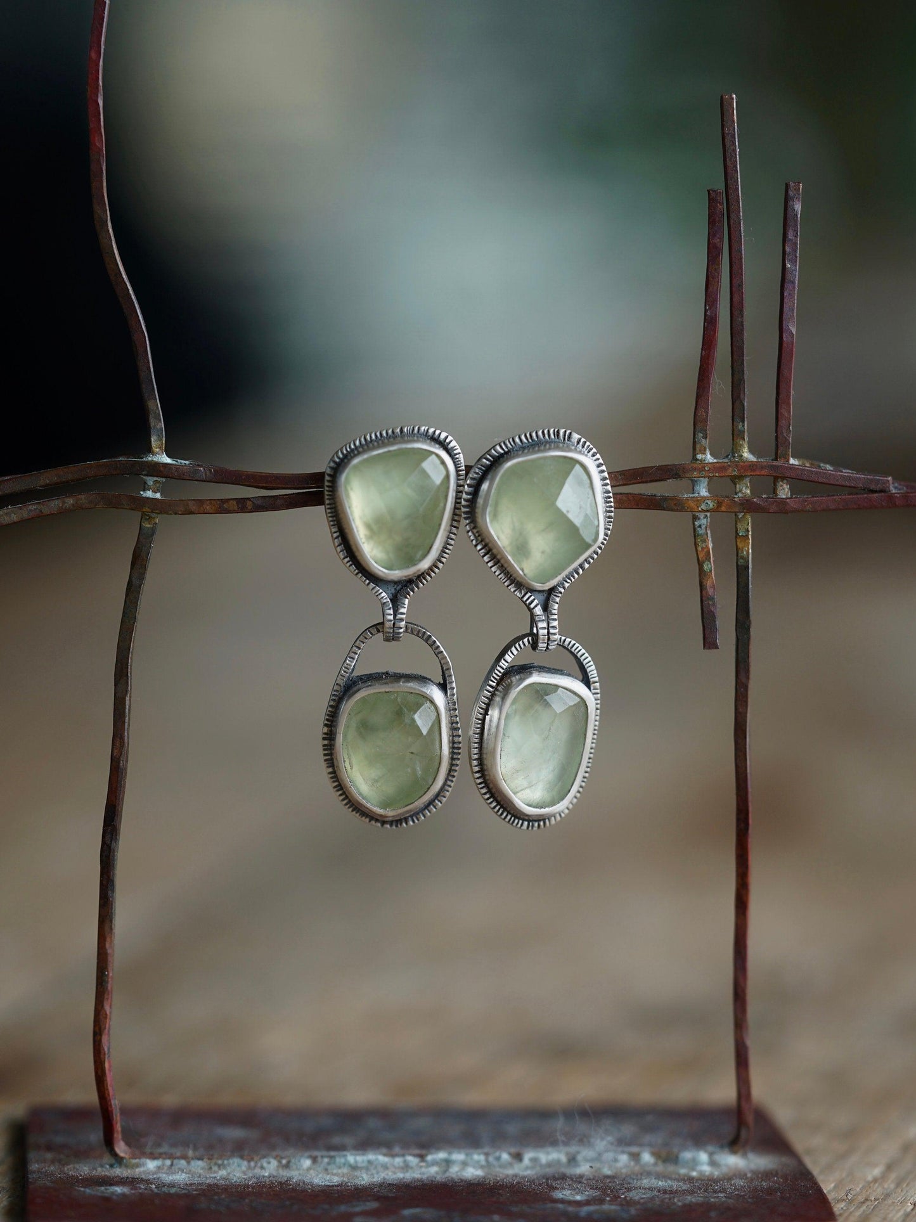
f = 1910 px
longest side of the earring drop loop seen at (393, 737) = 2.2 centimeters.
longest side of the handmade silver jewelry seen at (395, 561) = 4.3 centimeters.
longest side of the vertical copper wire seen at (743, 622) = 12.0 centimeters.
